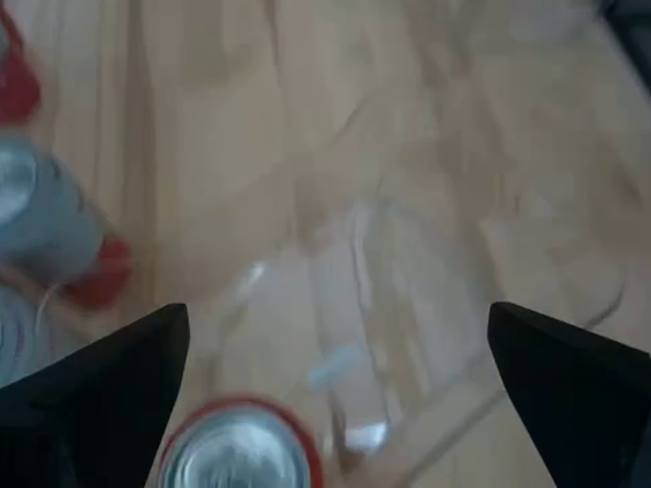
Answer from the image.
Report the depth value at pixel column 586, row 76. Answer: 0.431 m
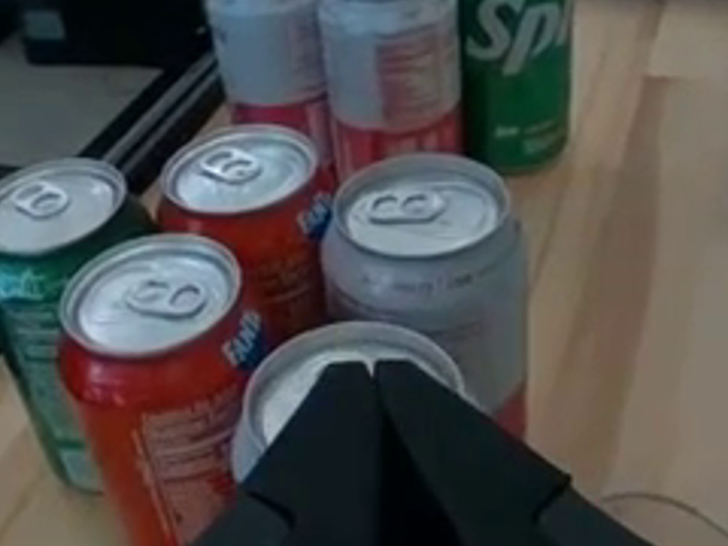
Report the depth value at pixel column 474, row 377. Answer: 0.305 m
